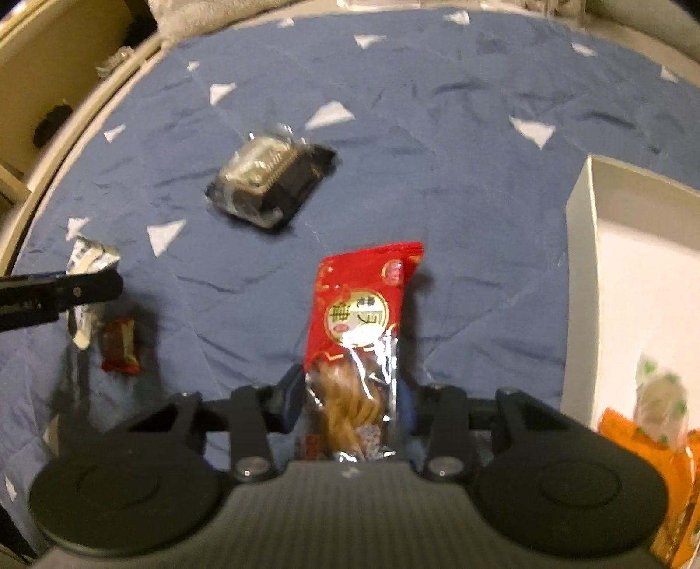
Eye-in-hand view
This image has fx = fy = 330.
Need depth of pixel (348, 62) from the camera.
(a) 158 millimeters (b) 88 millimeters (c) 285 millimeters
c
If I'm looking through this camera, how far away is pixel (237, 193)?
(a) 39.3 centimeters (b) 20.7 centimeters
b
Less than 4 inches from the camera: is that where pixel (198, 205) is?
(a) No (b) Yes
a
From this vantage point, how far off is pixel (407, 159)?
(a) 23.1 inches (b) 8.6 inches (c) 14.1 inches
b
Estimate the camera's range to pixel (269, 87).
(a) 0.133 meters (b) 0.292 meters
b
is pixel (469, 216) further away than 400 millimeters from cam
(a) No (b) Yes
a
